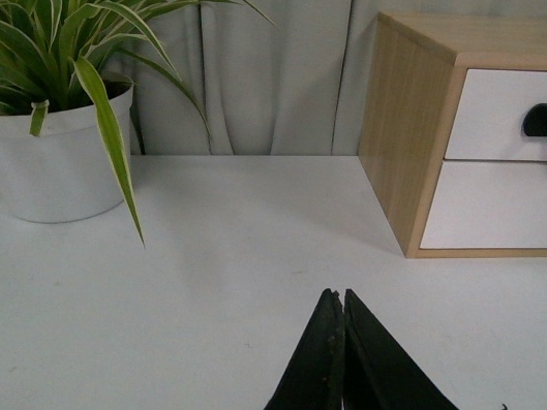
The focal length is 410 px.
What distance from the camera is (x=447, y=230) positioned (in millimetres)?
408

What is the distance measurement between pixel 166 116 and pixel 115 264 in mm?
264

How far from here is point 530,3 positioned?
52.7cm

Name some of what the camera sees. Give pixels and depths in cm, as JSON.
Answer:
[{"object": "plant", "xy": [50, 152], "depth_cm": 41.9}]

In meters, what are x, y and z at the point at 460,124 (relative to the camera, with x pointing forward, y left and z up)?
(0.346, -0.159, 0.068)

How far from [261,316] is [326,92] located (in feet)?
1.149

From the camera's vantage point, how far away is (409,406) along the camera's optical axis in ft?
0.200

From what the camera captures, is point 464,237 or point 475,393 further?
point 464,237

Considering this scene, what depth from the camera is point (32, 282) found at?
0.397 m

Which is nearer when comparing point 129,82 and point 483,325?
point 483,325

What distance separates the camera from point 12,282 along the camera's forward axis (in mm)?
397

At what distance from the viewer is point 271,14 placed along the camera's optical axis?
0.525 metres

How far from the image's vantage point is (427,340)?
334 millimetres

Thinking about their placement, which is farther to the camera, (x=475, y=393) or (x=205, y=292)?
(x=205, y=292)

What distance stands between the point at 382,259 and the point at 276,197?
174 millimetres

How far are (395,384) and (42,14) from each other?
0.419 m

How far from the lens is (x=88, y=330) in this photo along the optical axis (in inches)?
13.57

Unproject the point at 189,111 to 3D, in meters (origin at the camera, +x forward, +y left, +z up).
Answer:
(0.603, 0.119, 0.134)
